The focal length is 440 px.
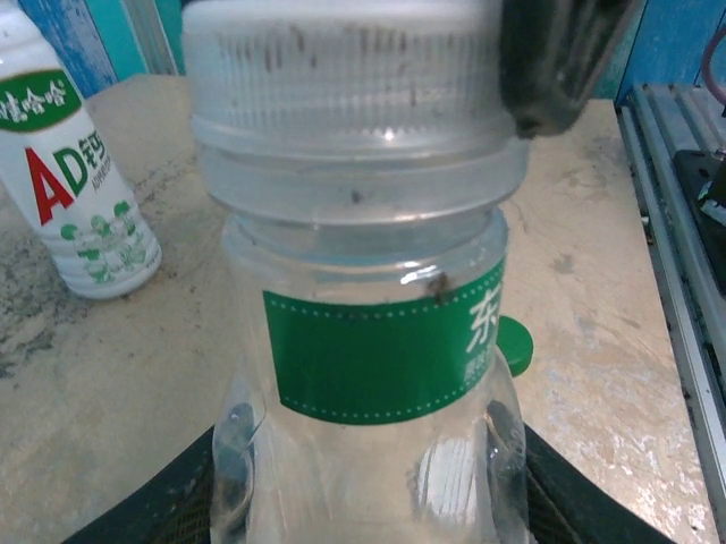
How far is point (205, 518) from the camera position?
0.225ft

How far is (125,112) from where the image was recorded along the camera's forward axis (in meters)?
0.587

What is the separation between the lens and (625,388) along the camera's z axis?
0.236 m

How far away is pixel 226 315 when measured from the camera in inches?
11.58

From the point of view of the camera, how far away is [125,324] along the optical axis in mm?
293

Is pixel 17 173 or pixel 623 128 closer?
pixel 17 173

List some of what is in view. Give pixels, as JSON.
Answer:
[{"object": "tiny clear bottle", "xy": [374, 340]}]

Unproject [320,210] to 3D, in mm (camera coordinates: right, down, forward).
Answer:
(-6, -9, 64)

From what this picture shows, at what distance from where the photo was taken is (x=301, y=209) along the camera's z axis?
0.210 ft

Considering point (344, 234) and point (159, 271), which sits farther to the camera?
point (159, 271)

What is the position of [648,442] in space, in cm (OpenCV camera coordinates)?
(13.8, 8.3, 21.3)

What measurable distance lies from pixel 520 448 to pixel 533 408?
17.5 centimetres

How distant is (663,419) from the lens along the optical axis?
0.725 feet

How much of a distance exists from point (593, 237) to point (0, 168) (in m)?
0.386

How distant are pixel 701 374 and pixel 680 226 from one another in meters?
0.146

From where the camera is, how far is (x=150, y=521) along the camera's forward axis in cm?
5.6

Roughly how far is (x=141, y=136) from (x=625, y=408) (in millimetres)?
553

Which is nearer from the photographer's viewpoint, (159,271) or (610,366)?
(610,366)
